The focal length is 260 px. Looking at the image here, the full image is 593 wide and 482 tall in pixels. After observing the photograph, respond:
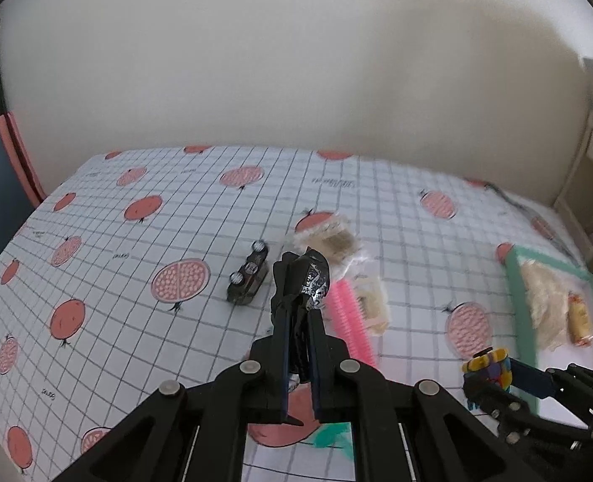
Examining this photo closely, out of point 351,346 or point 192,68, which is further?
point 192,68

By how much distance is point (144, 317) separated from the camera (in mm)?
234

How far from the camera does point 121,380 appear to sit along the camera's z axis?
18.1 centimetres

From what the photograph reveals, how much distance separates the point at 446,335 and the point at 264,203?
0.286 metres

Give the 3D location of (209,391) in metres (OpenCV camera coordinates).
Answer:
(-0.029, 0.049, 0.070)

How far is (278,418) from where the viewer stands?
6.5 cm

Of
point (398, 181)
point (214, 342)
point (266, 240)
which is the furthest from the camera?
point (398, 181)

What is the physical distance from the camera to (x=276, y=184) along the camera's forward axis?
0.395 meters

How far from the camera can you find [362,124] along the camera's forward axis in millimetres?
492

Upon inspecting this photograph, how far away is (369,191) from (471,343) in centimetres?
26.2

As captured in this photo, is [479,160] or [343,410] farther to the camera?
[479,160]

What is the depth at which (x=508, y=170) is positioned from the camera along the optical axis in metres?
0.447

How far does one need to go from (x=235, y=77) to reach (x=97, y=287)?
0.479m

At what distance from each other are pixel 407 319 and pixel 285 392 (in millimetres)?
199

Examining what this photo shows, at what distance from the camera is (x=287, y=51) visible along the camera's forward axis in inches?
16.20

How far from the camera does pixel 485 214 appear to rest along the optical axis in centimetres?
35.1

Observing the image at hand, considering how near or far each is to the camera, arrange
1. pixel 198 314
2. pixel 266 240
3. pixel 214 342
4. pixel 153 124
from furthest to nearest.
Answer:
1. pixel 153 124
2. pixel 266 240
3. pixel 198 314
4. pixel 214 342

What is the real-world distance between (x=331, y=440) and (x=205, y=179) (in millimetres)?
411

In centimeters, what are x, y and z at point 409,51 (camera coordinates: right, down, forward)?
(21.6, -36.4, 35.7)

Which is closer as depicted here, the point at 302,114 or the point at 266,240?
the point at 266,240

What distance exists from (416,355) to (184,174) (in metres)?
0.453

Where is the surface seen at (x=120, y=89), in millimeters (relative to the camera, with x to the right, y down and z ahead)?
(-489, -431, 500)

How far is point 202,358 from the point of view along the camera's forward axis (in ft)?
0.678
